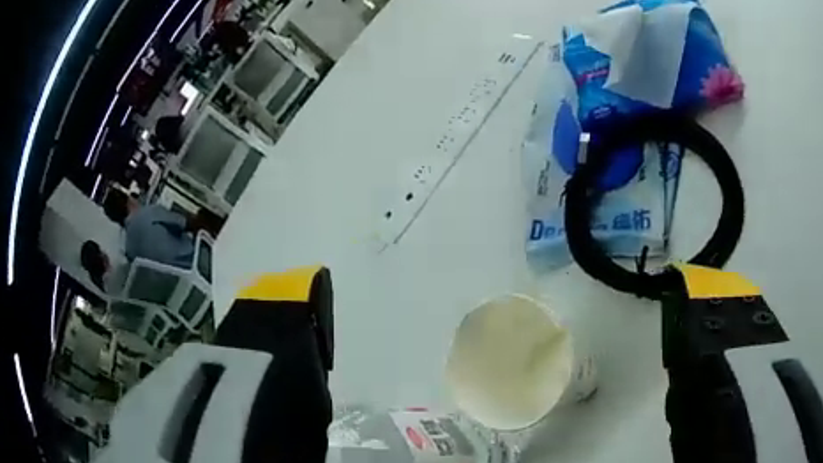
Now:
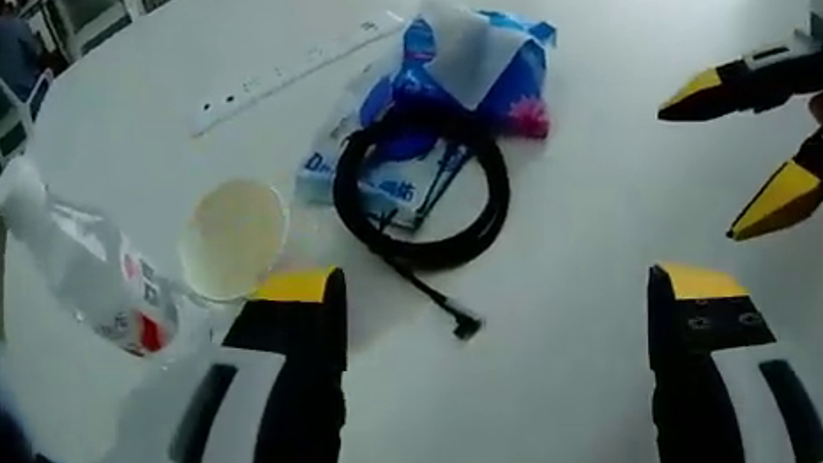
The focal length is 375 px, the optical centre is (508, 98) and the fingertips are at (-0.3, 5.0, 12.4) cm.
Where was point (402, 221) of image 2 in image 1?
[654, 251]
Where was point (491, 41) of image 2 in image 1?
[656, 28]
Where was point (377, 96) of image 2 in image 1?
[563, 134]
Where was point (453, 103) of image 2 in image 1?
[647, 109]
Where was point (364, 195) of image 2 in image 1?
[604, 242]
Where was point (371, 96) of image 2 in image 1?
[557, 136]
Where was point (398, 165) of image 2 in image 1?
[619, 193]
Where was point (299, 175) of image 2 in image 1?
[528, 250]
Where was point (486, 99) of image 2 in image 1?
[677, 89]
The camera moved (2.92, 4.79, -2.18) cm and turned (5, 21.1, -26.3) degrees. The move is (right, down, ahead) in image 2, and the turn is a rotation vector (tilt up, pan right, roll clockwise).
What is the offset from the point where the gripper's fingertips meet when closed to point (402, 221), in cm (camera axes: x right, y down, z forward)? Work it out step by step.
Match in image 1: (654, 251)
Lens distortion: too large to triangulate
Estimated depth ≈ 23.7 cm
Right of the camera ≈ -7.2 cm
Down from the camera ≈ 8.3 cm
From the fingertips = (right, down, depth) − fingertips = (-7.2, 8.3, 23.7) − (-0.3, 5.0, 12.4) = (-6.9, 3.3, 11.3) cm
Between the fingers? no
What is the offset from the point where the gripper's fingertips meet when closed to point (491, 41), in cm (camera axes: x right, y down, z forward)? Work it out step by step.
Match in image 1: (656, 28)
Lens distortion: small
With the camera's turn undone = (656, 28) rotated by (-5, -21.1, 26.3) degrees = (522, 101)
Disparity in y = 101 − 41 = 60 px
Pixels from centre = 101 − 98 = 3 px
Depth = (focal length × move down − pixels from centre × move ahead) ÷ disparity = (375 × 4.79 − 3 × (-2.18)) ÷ 60 = (1796.25 − (-6.54)) ÷ 60 = 1802.79 ÷ 60 = 30.0 cm
Right of the camera = (x − centre x) × depth ÷ focal length = (491 − 508) × 30.0 ÷ 375 = -1.4 cm
Down from the camera = (y − centre y) × depth ÷ focal length = (41 − 98) × 30.0 ÷ 375 = -4.6 cm
From the fingertips = (right, down, depth) − fingertips = (-1.4, -4.6, 30.0) − (-0.3, 5.0, 12.4) = (-1.1, -9.6, 17.6) cm
Between the fingers? no
